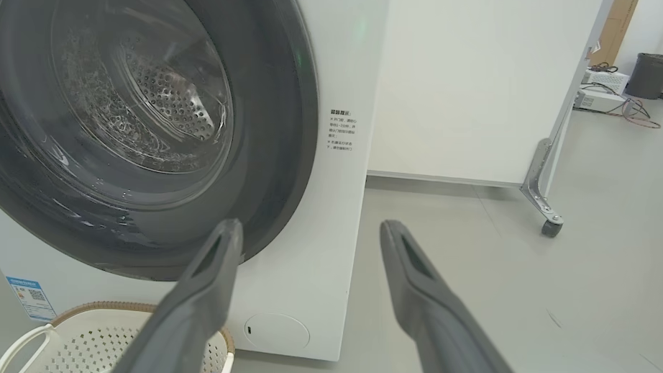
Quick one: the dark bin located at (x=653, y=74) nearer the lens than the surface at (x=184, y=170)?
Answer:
no
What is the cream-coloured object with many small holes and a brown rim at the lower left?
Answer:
A perforated basket
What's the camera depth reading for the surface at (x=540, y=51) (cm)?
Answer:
97.4 cm
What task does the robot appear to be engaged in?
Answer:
The robot appears to be doing a laundry task at a front-loading machine.
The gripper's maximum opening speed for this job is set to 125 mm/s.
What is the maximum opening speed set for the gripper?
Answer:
125 mm/s
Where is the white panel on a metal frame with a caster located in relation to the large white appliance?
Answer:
Next to it, on the right
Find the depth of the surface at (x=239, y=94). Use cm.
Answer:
35.1 cm
